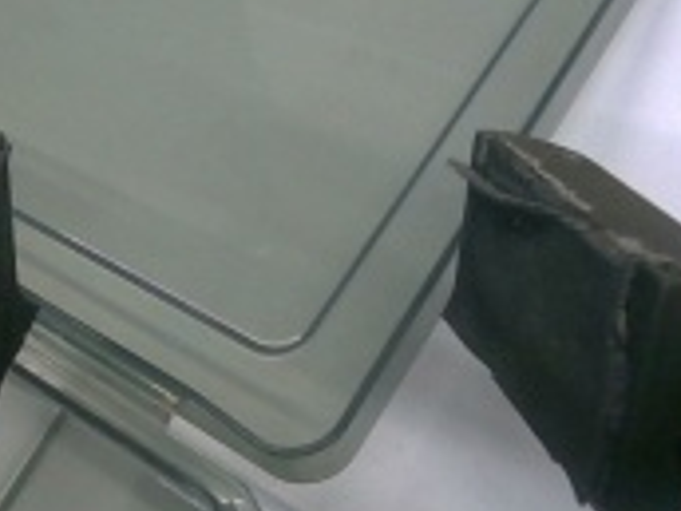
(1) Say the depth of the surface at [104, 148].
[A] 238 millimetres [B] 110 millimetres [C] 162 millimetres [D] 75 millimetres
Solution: [C] 162 millimetres
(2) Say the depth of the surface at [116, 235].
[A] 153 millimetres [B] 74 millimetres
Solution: [A] 153 millimetres
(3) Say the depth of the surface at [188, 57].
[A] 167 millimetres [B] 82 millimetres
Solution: [A] 167 millimetres
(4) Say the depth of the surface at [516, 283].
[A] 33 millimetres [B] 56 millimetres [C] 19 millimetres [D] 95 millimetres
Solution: [D] 95 millimetres
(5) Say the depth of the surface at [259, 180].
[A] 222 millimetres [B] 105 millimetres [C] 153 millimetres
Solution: [C] 153 millimetres
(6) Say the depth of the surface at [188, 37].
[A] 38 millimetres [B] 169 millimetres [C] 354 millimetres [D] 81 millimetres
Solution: [B] 169 millimetres
